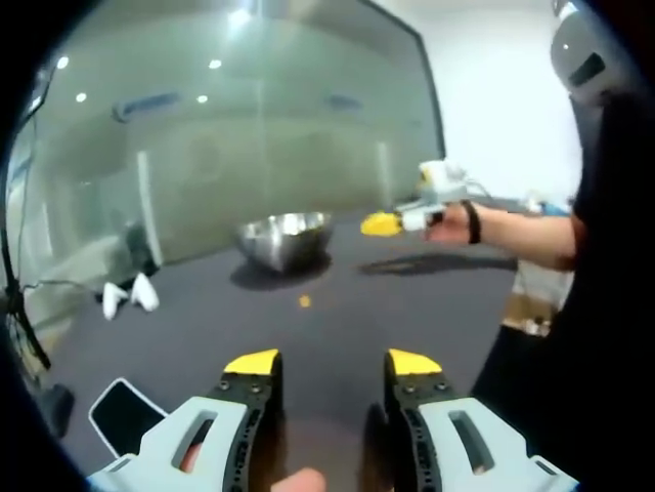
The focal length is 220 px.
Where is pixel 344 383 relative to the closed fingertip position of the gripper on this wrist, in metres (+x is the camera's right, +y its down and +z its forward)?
(0.012, 0.066, 0.037)

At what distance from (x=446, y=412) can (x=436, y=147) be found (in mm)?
1649

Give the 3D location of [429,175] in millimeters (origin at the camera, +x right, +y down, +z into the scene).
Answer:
(151, -116, 307)

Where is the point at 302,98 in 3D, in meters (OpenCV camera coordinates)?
(-0.120, -0.573, 0.682)

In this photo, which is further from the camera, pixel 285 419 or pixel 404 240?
pixel 404 240

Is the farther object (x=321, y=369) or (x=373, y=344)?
(x=373, y=344)

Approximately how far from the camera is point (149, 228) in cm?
48.1

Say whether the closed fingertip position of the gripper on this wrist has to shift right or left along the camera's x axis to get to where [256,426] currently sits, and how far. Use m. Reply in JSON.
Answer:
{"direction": "left", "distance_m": 0.022}

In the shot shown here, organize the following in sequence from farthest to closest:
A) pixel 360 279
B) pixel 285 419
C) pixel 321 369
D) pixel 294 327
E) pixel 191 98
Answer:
1. pixel 191 98
2. pixel 360 279
3. pixel 294 327
4. pixel 321 369
5. pixel 285 419

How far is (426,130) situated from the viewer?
3.965 feet

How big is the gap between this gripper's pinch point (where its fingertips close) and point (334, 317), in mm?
138

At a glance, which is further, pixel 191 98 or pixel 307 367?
pixel 191 98

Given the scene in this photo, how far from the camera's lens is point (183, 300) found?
31.8 centimetres

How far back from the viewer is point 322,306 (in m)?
0.283

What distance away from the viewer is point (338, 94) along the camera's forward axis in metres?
0.766

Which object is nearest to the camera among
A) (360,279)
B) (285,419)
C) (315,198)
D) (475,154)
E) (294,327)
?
(285,419)

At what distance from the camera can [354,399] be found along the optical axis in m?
0.144

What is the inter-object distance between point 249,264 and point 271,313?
0.723 ft

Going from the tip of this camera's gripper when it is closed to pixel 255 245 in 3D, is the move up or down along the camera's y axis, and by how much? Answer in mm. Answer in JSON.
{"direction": "up", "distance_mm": 56}

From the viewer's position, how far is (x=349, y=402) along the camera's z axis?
14.2 cm

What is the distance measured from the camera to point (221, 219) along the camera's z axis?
629mm

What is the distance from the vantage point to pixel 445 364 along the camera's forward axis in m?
0.161

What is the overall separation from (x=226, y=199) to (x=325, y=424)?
67.1cm

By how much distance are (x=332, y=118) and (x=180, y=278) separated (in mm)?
791

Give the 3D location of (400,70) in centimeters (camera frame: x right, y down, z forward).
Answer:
(42.1, -112.6, 97.4)

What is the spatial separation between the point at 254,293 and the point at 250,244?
81 mm

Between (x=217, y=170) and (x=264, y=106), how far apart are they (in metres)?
0.280
